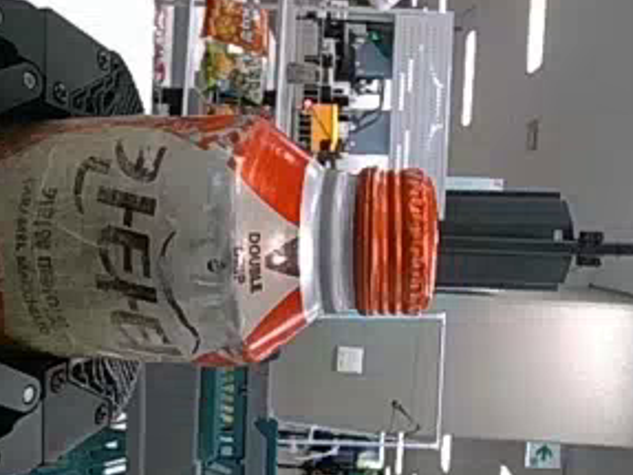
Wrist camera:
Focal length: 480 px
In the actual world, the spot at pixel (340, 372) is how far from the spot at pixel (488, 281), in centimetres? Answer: 99.4 centimetres
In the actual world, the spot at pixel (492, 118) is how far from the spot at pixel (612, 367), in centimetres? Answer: 349.2 centimetres
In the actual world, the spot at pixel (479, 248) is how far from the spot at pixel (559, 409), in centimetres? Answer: 125.5 centimetres
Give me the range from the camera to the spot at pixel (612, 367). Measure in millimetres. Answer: 2251 millimetres
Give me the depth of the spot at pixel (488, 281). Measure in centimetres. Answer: 164.4 centimetres
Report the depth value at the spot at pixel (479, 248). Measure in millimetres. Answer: 1547 millimetres
